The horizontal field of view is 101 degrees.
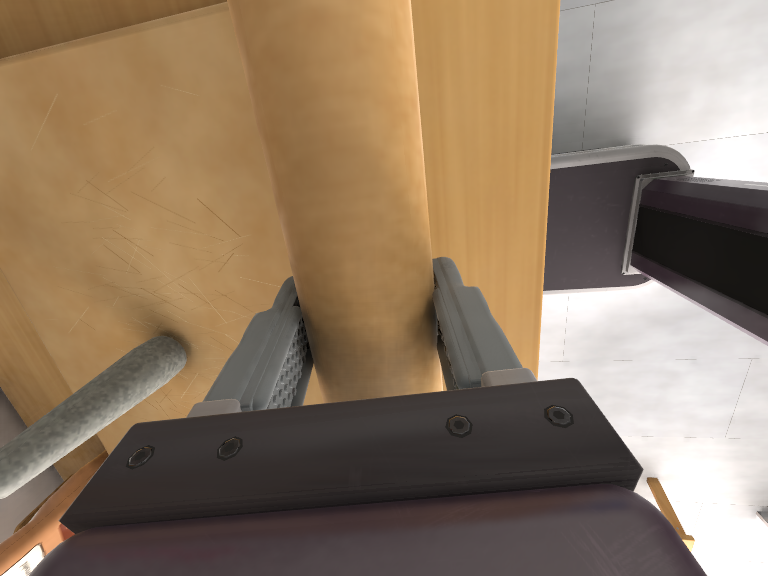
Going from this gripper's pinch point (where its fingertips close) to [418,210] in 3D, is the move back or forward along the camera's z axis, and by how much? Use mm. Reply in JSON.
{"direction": "back", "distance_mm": 45}

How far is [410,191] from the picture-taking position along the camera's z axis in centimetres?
10.3

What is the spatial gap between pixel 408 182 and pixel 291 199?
37mm

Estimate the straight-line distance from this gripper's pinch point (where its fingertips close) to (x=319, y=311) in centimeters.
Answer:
4.5

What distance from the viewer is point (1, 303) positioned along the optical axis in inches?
13.92

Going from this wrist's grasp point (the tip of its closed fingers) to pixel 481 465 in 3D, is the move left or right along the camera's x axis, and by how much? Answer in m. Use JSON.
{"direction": "right", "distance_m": 0.021}

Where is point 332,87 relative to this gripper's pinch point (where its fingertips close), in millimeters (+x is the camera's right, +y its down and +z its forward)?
(-8, -55, -68)

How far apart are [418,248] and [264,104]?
2.51 inches

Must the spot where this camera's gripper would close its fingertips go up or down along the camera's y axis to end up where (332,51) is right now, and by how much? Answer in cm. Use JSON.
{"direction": "up", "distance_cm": 6.3}

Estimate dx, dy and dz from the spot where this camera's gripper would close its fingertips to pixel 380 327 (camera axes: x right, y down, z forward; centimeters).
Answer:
(0.5, 1.2, -4.4)

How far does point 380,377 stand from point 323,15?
0.108 meters

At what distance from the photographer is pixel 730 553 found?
155.7 cm

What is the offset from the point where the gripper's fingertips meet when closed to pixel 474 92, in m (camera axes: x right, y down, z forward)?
(0.066, -0.133, 0.061)

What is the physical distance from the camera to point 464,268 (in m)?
0.261

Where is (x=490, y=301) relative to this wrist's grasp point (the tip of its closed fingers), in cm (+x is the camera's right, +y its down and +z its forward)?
(9.5, 0.9, 11.4)

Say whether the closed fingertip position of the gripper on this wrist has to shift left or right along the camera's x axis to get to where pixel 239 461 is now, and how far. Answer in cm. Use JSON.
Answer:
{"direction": "left", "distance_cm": 2.0}

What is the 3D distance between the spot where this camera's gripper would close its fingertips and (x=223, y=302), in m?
0.164

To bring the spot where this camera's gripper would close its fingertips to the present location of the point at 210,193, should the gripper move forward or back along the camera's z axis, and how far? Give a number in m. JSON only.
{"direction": "forward", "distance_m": 0.073}

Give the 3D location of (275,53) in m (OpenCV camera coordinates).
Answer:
(-0.029, -0.062, 0.084)

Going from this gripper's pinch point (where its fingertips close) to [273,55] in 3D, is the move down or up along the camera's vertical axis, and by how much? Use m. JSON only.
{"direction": "up", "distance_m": 0.064}
